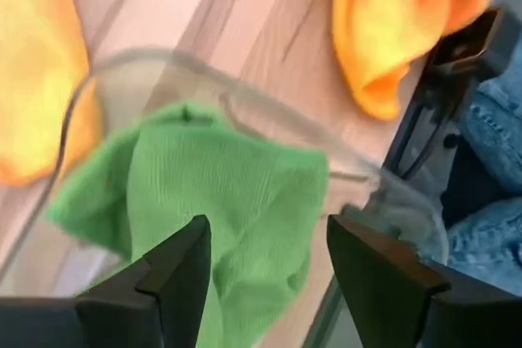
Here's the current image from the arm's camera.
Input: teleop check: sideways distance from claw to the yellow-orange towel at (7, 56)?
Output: 5.2 inches to the left
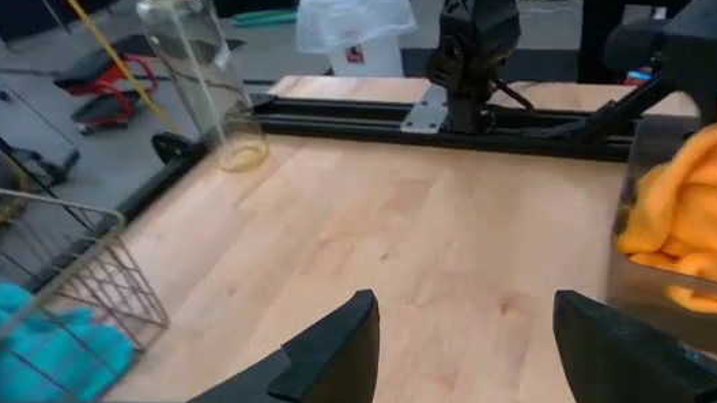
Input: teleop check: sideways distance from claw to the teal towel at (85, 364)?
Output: 11.6 inches to the left
